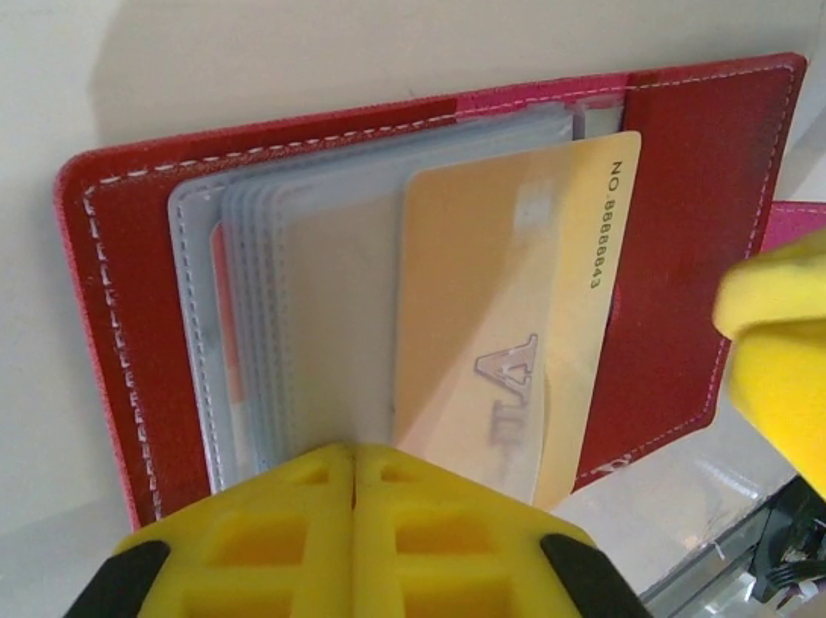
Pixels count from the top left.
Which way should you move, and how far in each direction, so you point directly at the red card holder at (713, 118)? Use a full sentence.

Lining up the fingers on the red card holder means moving them 0.077m to the right and 0.043m up.

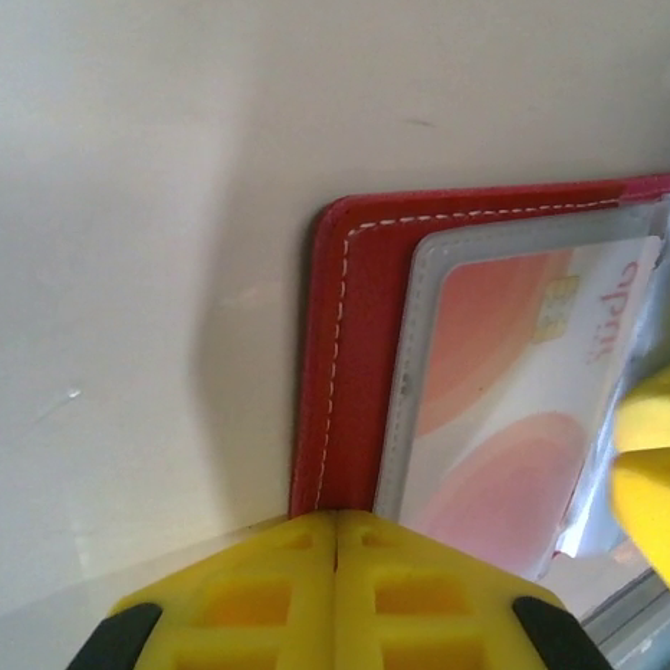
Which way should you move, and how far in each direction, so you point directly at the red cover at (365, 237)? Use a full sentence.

Lining up the fingers on the red cover means moving them 0.003m to the right and 0.052m up.

